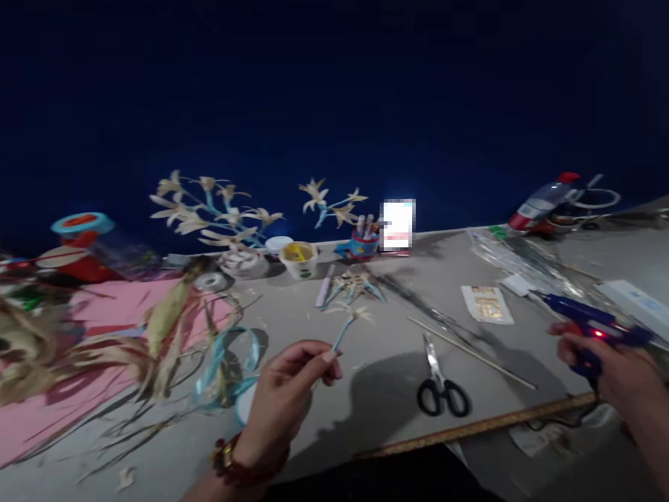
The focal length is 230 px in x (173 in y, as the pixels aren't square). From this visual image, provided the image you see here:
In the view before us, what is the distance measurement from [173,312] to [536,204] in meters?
0.84

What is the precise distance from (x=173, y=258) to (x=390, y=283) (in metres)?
0.48

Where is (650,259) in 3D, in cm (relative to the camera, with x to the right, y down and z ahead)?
(80.5, 2.9, 53.7)

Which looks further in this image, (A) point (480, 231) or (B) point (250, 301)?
(A) point (480, 231)

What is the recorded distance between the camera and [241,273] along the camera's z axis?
0.49 metres

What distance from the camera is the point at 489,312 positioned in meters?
0.44

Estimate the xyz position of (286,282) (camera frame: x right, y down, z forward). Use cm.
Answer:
(-10.1, 9.0, 50.8)

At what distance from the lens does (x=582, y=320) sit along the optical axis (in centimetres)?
27.8

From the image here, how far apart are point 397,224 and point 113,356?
0.59 metres

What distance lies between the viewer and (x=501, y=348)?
386 millimetres

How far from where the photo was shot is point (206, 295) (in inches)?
18.85

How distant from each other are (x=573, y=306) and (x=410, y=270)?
27.9cm

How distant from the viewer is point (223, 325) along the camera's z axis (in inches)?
16.92

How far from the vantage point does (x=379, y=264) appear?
0.54 m

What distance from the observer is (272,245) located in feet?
1.72

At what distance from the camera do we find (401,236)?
531mm

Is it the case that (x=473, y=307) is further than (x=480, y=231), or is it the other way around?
(x=480, y=231)

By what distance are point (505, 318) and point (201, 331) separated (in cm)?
56.2

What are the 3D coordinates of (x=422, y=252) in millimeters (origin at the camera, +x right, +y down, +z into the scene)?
(225, 3, 572)

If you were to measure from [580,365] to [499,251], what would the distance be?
35.0 cm
